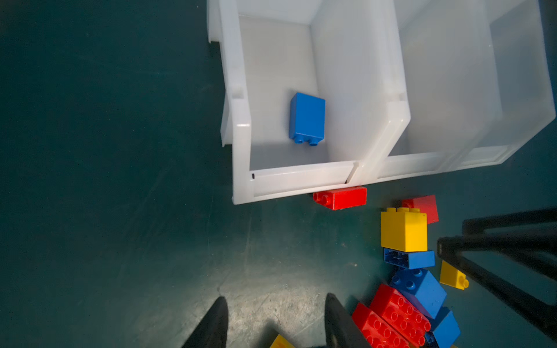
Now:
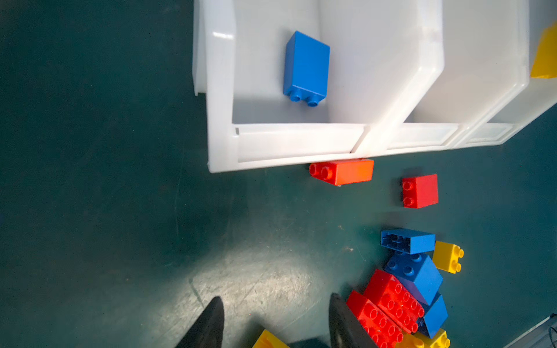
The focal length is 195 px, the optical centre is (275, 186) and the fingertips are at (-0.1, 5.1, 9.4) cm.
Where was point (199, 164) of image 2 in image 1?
[225, 197]
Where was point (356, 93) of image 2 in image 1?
[347, 135]
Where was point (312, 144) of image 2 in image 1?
[312, 179]
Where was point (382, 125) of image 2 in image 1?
[368, 160]
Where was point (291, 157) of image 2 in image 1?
[296, 190]
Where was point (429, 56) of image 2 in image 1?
[396, 112]
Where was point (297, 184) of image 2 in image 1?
[303, 209]
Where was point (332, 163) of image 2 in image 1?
[330, 192]
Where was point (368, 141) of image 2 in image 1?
[359, 173]
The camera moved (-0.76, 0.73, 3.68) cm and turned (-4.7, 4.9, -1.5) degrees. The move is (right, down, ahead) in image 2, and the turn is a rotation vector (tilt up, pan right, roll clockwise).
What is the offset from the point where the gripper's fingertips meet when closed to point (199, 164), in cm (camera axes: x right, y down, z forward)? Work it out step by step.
Same point in image 1: (225, 197)
Lens distortion: small, but non-square pixels can throw off triangulation
Depth by eye ≈ 13.4 cm
Right of the camera = (x - centre x) * depth / focal length = (199 - 275) * 13.4 / 195 = -5.2 cm
Down from the camera = (y - centre y) * depth / focal length = (164 - 186) * 13.4 / 195 = -1.5 cm
From the fingertips = (right, down, depth) - fingertips = (-5.2, -1.5, 13.4) - (-0.1, 5.1, 9.4) = (-5.1, -6.6, 4.0) cm
Would the fingertips close on that exact spot? no
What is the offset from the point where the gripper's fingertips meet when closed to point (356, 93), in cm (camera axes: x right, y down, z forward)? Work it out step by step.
Same point in image 1: (347, 135)
Lens distortion: small
With the camera's turn undone = (347, 135) rotated by (4.7, -4.9, 1.5) degrees = (332, 121)
Parallax in y = 121 - 93 = 28 px
Pixels from centre = 121 - 186 = -65 px
Depth = (focal length * move down - pixels from centre * move ahead) / parallax = (195 * 0.73 - (-65) * 3.68) / 28 = (142.35 - (-239.2)) / 28 = 381.55 / 28 = 13.6 cm
Right of the camera ≈ 5.7 cm
Down from the camera ≈ -6.1 cm
From the fingertips = (right, down, depth) - fingertips = (5.7, -6.1, 13.6) - (-0.1, 5.1, 9.4) = (5.8, -11.2, 4.2) cm
Would the fingertips close on that exact spot? no
